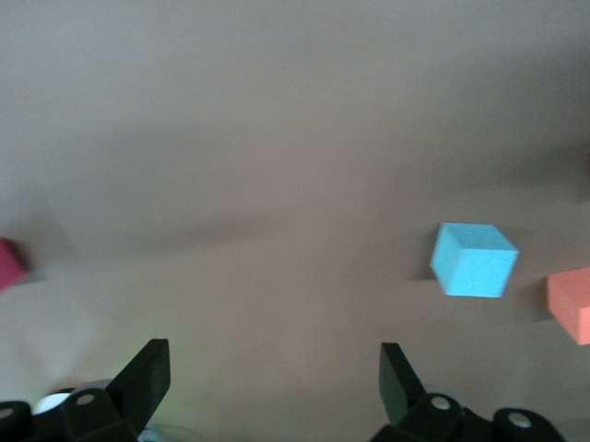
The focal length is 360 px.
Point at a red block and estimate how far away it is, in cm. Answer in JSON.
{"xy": [7, 262], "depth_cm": 45.9}
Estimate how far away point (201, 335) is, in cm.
51.7
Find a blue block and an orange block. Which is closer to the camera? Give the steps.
Blue block: pixel (472, 261), depth ≈ 36.6 cm
Orange block: pixel (572, 305), depth ≈ 40.4 cm
Compare the depths: 36.6 < 40.4
Answer: blue block
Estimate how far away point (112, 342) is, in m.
0.53
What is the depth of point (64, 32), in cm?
33.8
